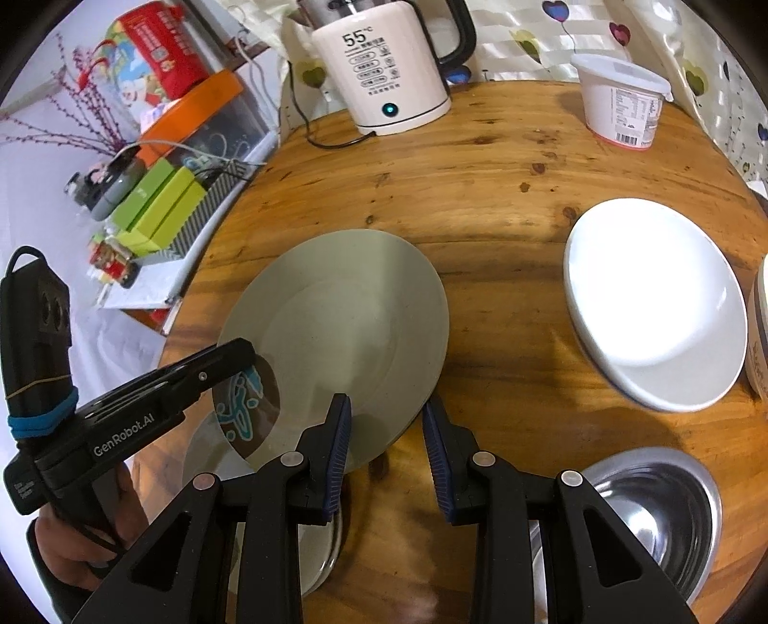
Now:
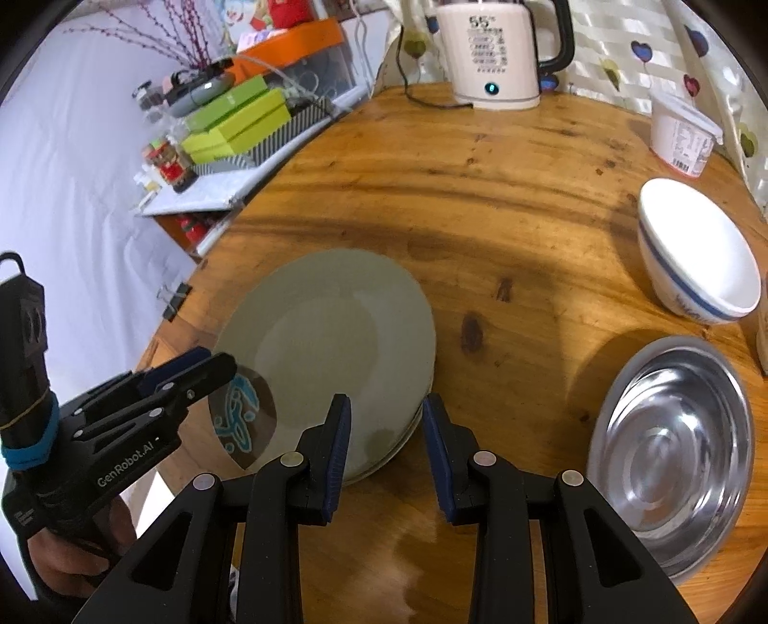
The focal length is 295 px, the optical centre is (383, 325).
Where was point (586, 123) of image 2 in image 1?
[506, 117]
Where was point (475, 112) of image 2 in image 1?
[380, 141]
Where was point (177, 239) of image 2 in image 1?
[144, 322]
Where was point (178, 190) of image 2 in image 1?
[125, 286]
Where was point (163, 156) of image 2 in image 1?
[102, 258]
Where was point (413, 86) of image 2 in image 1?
[320, 121]
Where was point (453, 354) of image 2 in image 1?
[362, 485]
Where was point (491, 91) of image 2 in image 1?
[390, 113]
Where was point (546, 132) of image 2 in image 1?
[458, 147]
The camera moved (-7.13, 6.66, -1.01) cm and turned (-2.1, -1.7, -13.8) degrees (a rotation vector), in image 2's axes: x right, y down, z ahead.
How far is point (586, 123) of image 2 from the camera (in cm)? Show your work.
Match in image 1: (506, 117)
Lens distortion: too large to triangulate
Estimated depth ≈ 26.8 cm
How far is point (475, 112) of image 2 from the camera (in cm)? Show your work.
Match in image 1: (380, 141)
Lens distortion: too large to triangulate
Estimated depth ≈ 33.0 cm
